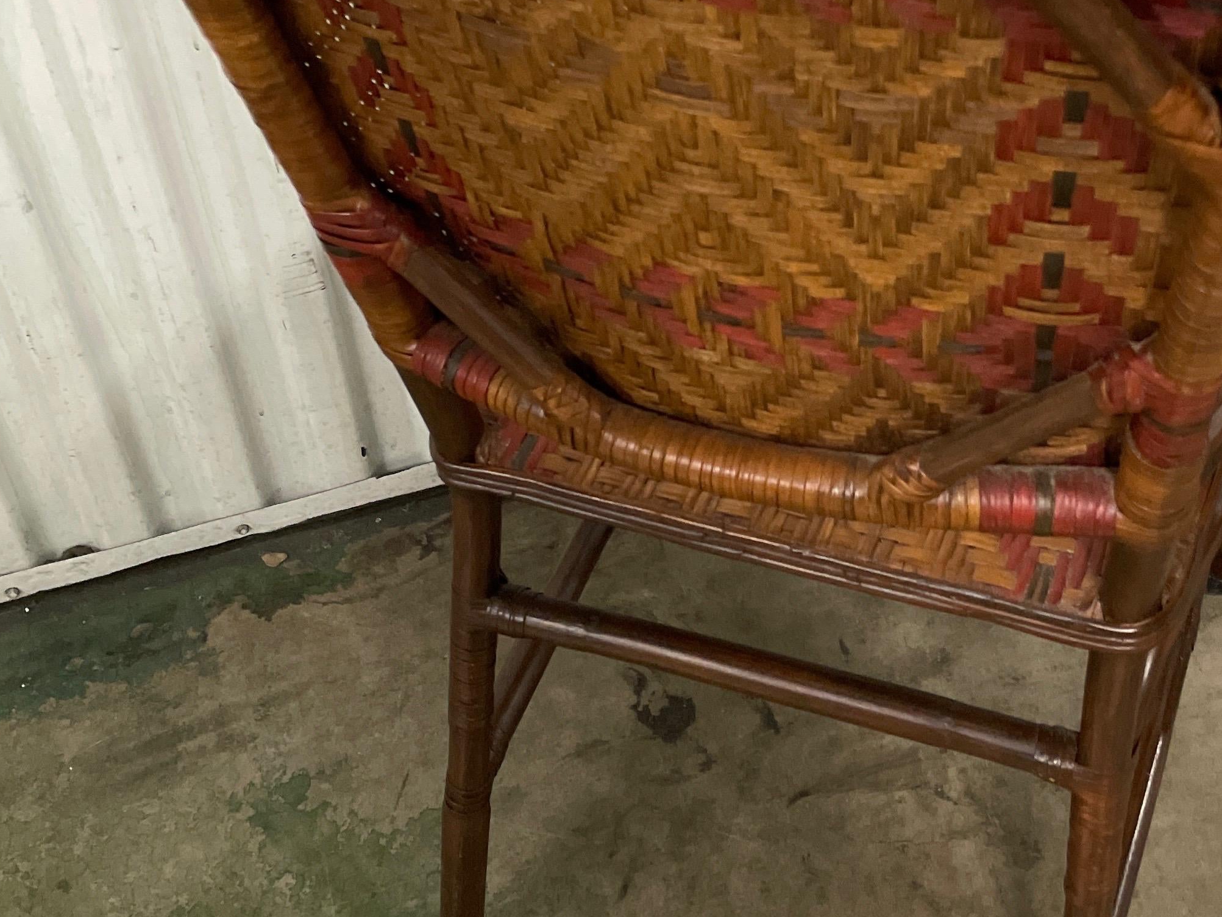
Looking at this photo, would you say the point at (635, 752) is nearer to the camera than the chair seat seen at (809, 539)? Format: JSON Answer: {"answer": false}
Need the closer of the point at (207, 653) and the bamboo chair leg seen at (1091, 911) to the camera. Format: JSON Answer: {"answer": "bamboo chair leg seen at (1091, 911)"}
Is the point at (823, 114) nearer to the camera than the point at (30, 715), or the other way round? Format: JSON Answer: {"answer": "point at (823, 114)"}
How far does the chair seat seen at (809, 539) sit from the bamboo chair leg seen at (1091, 911) in meters? Format: JSON Answer: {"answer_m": 0.29}
From the point at (823, 114), how far is the point at (30, 715) in meters? Format: JSON Answer: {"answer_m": 1.01}
how far between the point at (635, 752) and the point at (207, 653)
In meters, please. Format: JSON Answer: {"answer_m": 0.36}
